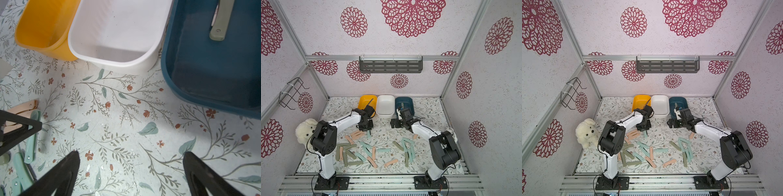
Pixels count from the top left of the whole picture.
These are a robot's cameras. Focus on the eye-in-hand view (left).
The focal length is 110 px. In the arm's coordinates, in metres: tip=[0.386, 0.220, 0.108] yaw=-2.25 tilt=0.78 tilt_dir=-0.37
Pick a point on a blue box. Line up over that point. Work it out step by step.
Blue box: at (213, 71)
Going straight down, the gripper lands at: (148, 144)
Error right in the image ~ 0.108 m
Error up in the image ~ 0.107 m
Image right, in the arm's axes = (cos(yaw), sin(yaw)) = (cos(-2.25), sin(-2.25)) = (-0.628, -0.778)
Image up, in the arm's axes = (-sin(yaw), cos(yaw)) = (0.778, -0.628)
Move = error right * image right + error up * image up = 0.108 * (-0.628, -0.778) + 0.107 * (0.778, -0.628) = (0.015, -0.151) m
New position = tip + move = (0.386, 0.220) + (0.015, -0.151) = (0.401, 0.069) m
Length of the move = sqrt(0.015**2 + (-0.151)**2) = 0.152 m
Lined up already (within 0.02 m)? 0.152 >= 0.02, so no
